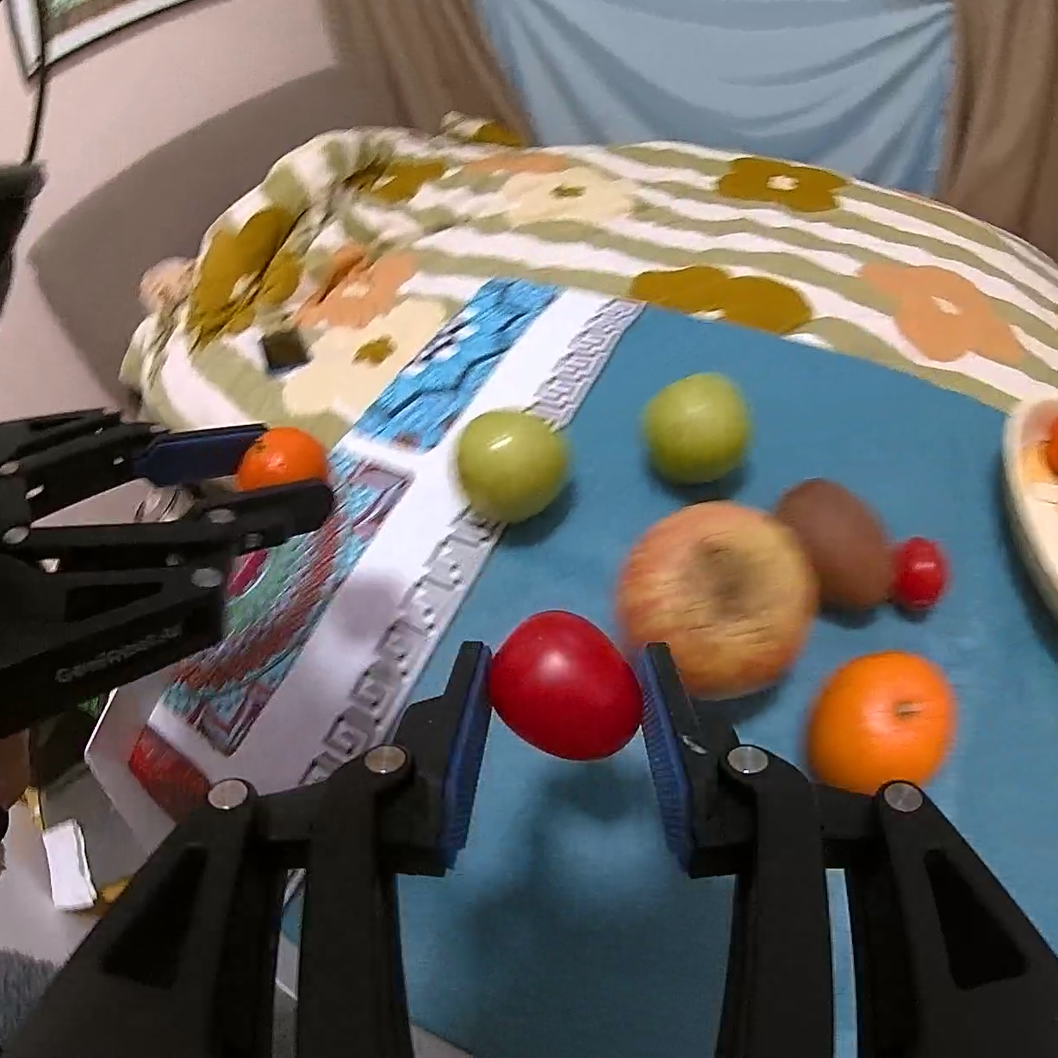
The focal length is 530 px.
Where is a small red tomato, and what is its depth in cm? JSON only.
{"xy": [921, 565], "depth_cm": 18.7}
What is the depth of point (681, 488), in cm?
25.8
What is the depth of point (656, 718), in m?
0.09
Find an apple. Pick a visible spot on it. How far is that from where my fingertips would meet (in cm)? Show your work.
Where the fingertips would meet: at (565, 673), depth: about 12.9 cm
Apple: at (509, 457), depth: about 22.4 cm
Forward = object depth - fingertip depth = 22.4 - 12.9 = 9.5 cm
Right of the fingertips: about -2.3 cm
Down from the fingertips: about -6.7 cm
Total distance = sqrt(forward^2 + right^2 + down^2) = sqrt(9.5^2 + (-2.3)^2 + (-6.7)^2) = 11.9 cm
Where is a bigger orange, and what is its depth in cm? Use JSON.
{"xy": [883, 721], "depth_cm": 14.3}
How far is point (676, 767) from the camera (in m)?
0.07
